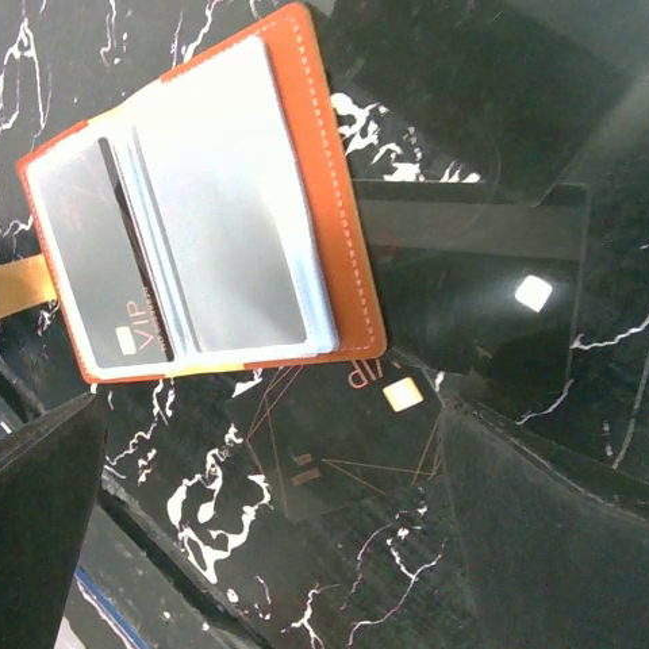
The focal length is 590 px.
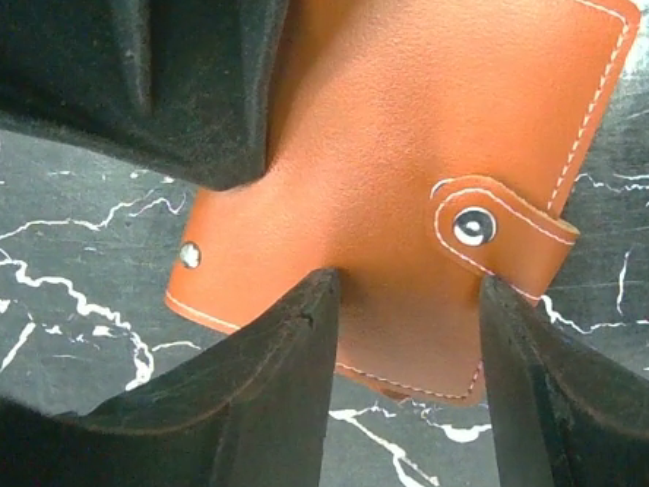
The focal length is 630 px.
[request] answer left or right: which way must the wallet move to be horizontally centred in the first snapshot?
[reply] right
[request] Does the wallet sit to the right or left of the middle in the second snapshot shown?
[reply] right
